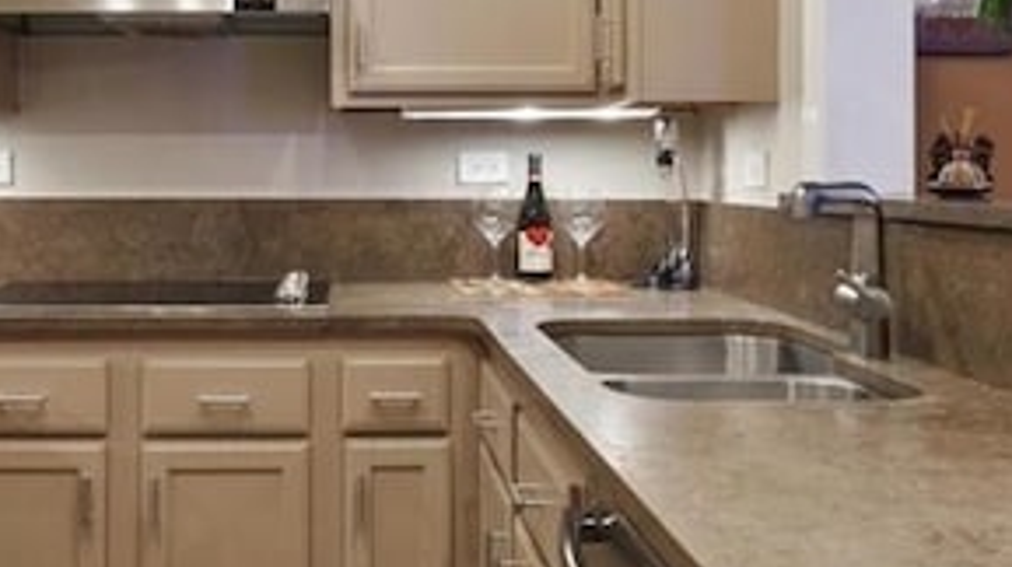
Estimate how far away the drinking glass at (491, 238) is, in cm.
326.0
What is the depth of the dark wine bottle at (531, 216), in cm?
319.7
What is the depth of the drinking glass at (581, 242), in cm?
327.1
